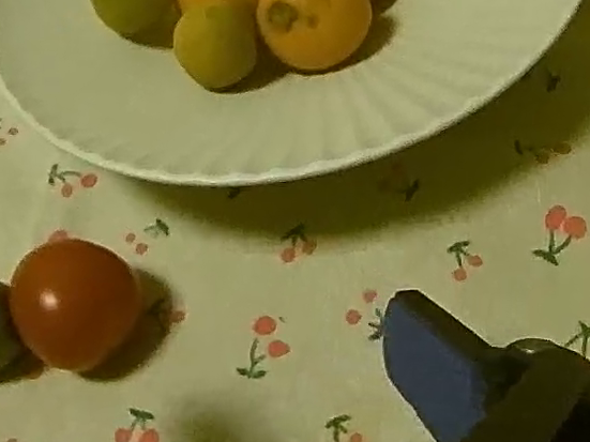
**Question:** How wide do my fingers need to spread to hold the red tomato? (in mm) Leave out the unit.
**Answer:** 36

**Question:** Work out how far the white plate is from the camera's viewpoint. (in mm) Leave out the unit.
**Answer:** 228

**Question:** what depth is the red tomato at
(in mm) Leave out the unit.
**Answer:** 208

